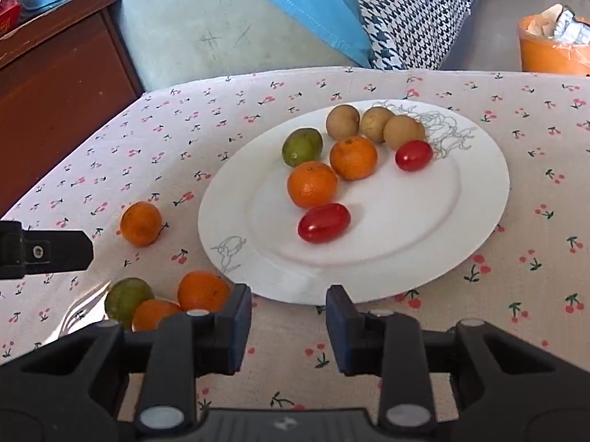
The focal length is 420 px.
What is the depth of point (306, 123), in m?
0.344
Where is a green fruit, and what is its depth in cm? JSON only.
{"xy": [302, 147], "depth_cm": 29.5}
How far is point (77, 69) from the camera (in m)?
0.470
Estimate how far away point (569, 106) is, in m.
0.281
